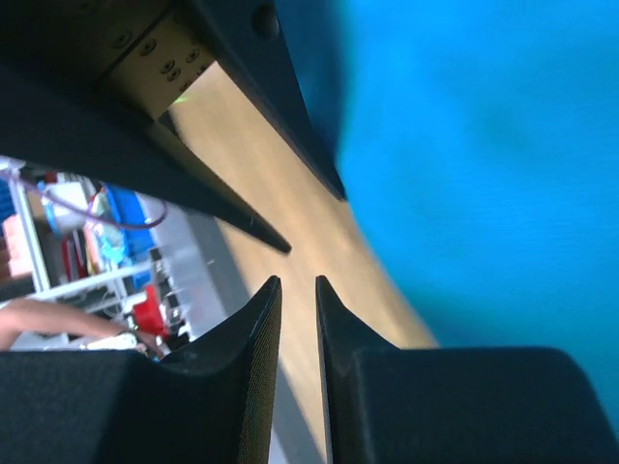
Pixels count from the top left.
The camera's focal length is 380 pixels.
Checking the teal cloth at (484,145) against the point at (361,340), the farther from the camera turns out to be the teal cloth at (484,145).
Measured from the camera, the point at (399,428) is 3 cm away.
Given the point at (151,76) and the point at (511,137), the farther one from the lens is the point at (151,76).
The camera depth at the point at (80,199) is 196 cm.
By my estimate, the point at (36,139) is 9 cm from the camera.
The estimated distance from the teal cloth at (484,145) to the point at (399,428) is 9 cm.
The point at (229,43) lies at roughly 10 cm from the camera.
The point at (511,137) and the point at (229,43) are 8 cm apart.
